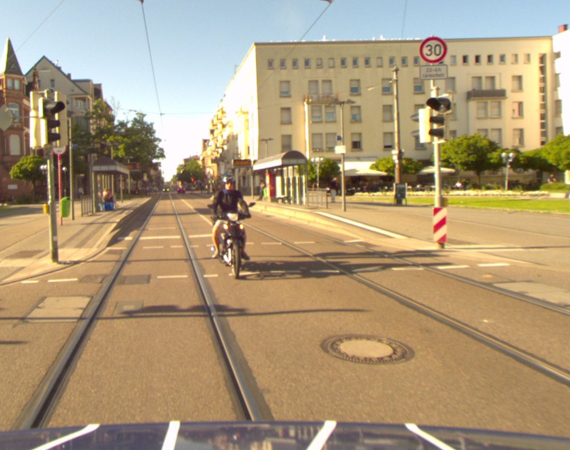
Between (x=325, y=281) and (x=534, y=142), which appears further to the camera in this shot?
(x=534, y=142)

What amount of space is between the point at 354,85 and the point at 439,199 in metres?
29.0

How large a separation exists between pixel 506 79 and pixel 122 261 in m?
63.3

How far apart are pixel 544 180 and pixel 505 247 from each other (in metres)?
51.6

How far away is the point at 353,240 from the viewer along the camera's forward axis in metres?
13.5

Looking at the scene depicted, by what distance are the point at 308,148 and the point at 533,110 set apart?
27934mm

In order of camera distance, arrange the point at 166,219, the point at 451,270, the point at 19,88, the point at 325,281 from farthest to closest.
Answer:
the point at 19,88 → the point at 166,219 → the point at 451,270 → the point at 325,281

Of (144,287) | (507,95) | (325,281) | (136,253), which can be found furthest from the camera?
(507,95)

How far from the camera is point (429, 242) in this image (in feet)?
43.2

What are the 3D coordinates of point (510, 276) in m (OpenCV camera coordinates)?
(3.54, 0.82, 8.91)

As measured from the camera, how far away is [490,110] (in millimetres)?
61914

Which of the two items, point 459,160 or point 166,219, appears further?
point 459,160

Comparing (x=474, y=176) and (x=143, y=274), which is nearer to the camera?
(x=143, y=274)

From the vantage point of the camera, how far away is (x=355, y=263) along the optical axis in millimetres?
10162

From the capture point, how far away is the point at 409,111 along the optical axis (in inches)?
2374

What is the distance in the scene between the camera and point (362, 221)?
57.4 ft

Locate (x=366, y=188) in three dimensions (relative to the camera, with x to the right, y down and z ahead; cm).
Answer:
(817, -417, 5447)

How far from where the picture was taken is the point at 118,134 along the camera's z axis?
176ft

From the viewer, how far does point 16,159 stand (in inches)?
1934

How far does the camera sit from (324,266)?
971cm

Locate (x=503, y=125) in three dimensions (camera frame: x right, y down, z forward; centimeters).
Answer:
(2484, -1215, 6251)

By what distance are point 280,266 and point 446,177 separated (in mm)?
56155

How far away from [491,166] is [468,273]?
50720 millimetres
